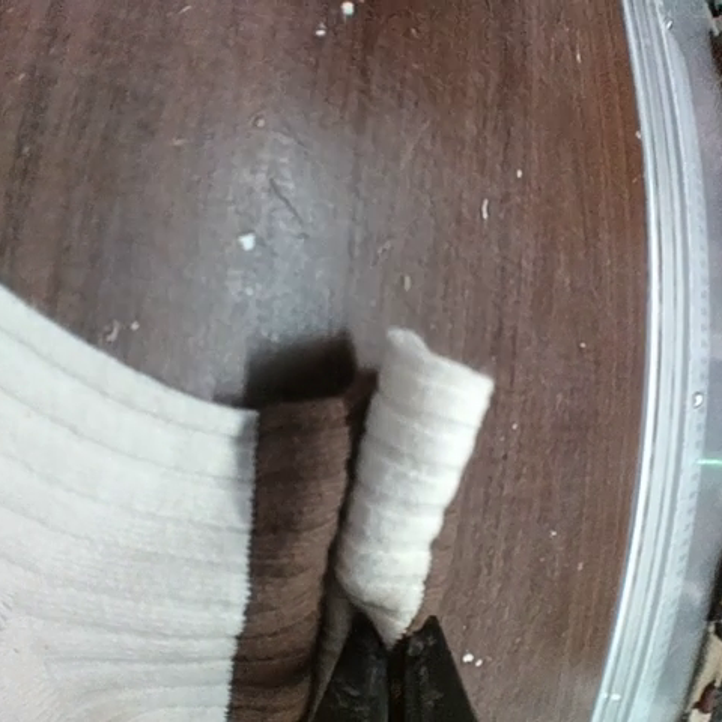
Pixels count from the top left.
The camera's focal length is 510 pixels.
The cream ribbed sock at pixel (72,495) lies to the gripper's left.
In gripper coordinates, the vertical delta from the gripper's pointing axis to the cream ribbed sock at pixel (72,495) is 46 mm up.
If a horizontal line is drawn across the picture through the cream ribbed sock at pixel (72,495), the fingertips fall below it.
